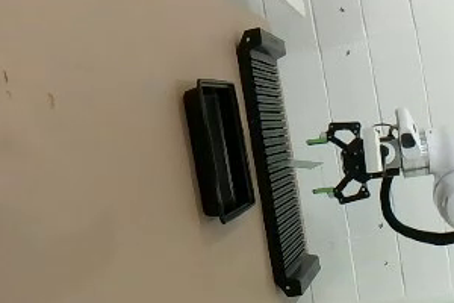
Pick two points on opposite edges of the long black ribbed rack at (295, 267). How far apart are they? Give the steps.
True size ≈ 47.0 cm
Edges: (256, 30), (299, 294)
Size in pixels = √((299 - 256)² + (294 - 30)²) = 267 px
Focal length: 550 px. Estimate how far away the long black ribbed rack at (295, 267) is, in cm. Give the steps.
Distance from the camera = focal length · true size / size in pixels = 550 · 47.0 / 267 = 96.8 cm
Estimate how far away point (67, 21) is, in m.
0.450
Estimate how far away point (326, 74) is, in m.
2.081
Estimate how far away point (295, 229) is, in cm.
107.0
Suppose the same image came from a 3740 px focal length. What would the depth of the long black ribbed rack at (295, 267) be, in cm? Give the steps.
Distance from the camera = focal length · true size / size in pixels = 3740 · 47.0 / 267 = 658.4 cm
